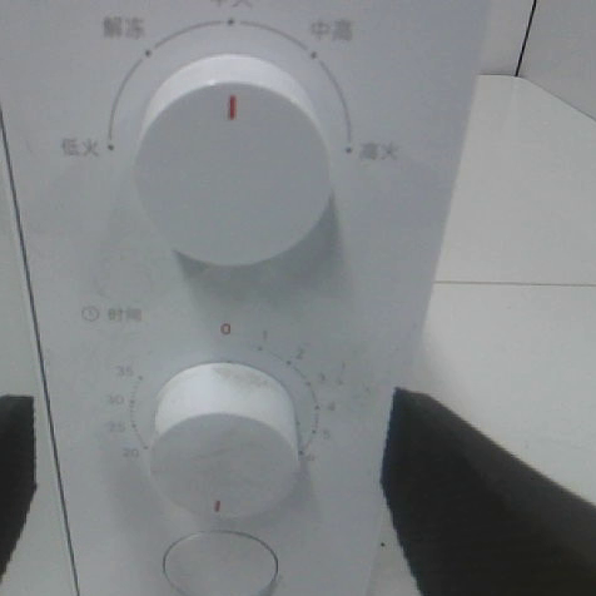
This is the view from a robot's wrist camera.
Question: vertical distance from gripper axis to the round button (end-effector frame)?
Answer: down 8.0 centimetres

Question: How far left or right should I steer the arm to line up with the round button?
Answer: right 0.4 centimetres

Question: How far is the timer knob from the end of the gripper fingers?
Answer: 2.5 centimetres

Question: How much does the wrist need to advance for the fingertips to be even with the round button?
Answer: 4.7 centimetres

